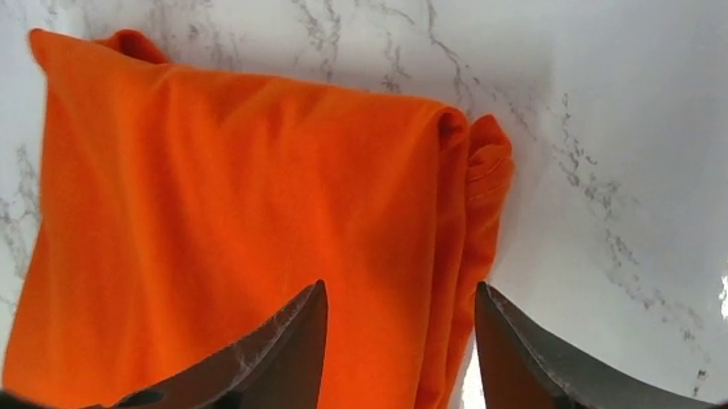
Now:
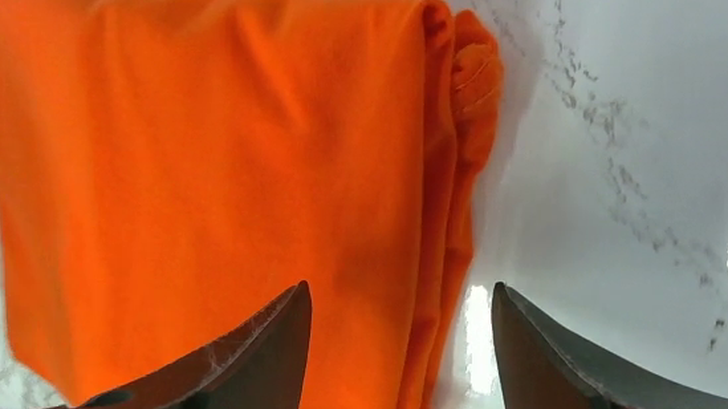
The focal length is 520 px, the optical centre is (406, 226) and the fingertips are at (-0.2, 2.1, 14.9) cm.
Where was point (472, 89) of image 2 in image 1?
[486, 181]
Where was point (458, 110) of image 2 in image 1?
[471, 197]
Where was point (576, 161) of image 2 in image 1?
[578, 231]
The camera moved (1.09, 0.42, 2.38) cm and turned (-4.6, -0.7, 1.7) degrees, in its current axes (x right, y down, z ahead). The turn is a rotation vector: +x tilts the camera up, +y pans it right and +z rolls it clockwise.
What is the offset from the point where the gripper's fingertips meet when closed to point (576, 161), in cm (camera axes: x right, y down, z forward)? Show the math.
Match in image 1: (578, 231)
Lens distortion: small
Corrected for the turn = (578, 231) rotated by (4.6, 0.7, -1.7) degrees = (585, 184)
Parallax in y = 184 − 161 = 23 px
Pixels from centre = 184 − 226 = -42 px
Depth = (focal length × move down − pixels from centre × move ahead) / parallax = (520 × 0.42 − (-42) × 2.38) / 23 = (218.4 − (-99.96)) / 23 = 318.36 / 23 = 13.8 cm
Right of the camera = (x − centre x) × depth / focal length = (576 − 406) × 13.8 / 520 = 4.5 cm
Down from the camera = (y − centre y) × depth / focal length = (161 − 226) × 13.8 / 520 = -1.7 cm
From the fingertips = (right, down, depth) − fingertips = (4.5, -1.7, 13.8) − (-0.2, 2.1, 14.9) = (4.7, -3.8, -1.1) cm
Would the fingertips close on that exact spot? no
